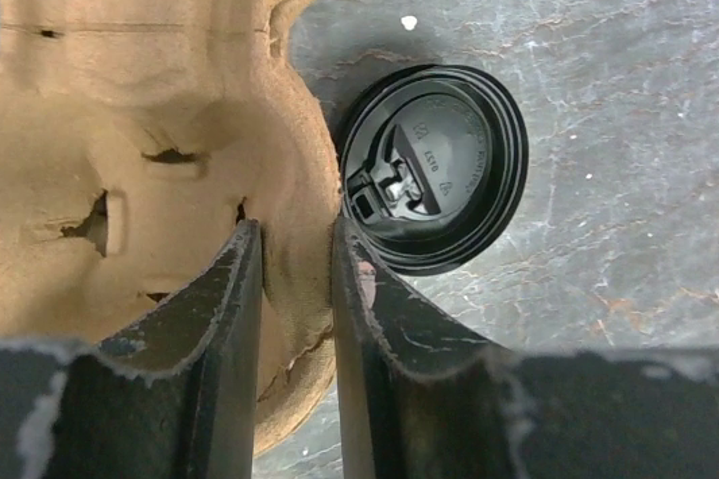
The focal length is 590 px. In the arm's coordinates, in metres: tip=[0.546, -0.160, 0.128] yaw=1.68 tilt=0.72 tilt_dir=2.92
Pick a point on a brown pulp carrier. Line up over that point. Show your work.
Brown pulp carrier: pixel (130, 37)
Going straight down, the gripper lands at: (297, 232)
Gap right in the picture ≈ -0.038 m
Gap up in the picture ≈ 0.048 m
Picture right, in the arm's axes = (cos(yaw), sin(yaw)) = (cos(1.68), sin(1.68)) = (-0.109, 0.994)
Picture up, in the arm's axes = (-sin(yaw), cos(yaw)) = (-0.994, -0.109)
Move = gap right × picture right + gap up × picture up = -0.038 × (-0.109, 0.994) + 0.048 × (-0.994, -0.109) = (-0.044, -0.043) m
Target = tip + move = (0.546, -0.160) + (-0.044, -0.043) = (0.502, -0.203) m
Length of the move = √((-0.044)² + (-0.043)²) = 0.062 m
Lined up already (within 0.02 m)? 0.062 ≥ 0.02, so no
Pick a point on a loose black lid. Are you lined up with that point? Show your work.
Loose black lid: pixel (436, 167)
Going straight down, the gripper lands at: (297, 232)
Gap right in the picture ≈ 0.090 m
Gap up in the picture ≈ -0.010 m, after correcting for the viewing angle (in raw pixels, the point is above the landing spot)
Picture right, in the arm's axes = (cos(yaw), sin(yaw)) = (cos(1.68), sin(1.68)) = (-0.109, 0.994)
Picture up, in the arm's axes = (-sin(yaw), cos(yaw)) = (-0.994, -0.109)
Move = gap right × picture right + gap up × picture up = 0.090 × (-0.109, 0.994) + (-0.010) × (-0.994, -0.109) = (0.000, 0.091) m
Target = tip + move = (0.546, -0.160) + (0.000, 0.091) = (0.546, -0.069) m
Length of the move = √(0.000² + 0.091²) = 0.091 m
Lined up (within 0.02 m)? 0.091 ≥ 0.02, so no
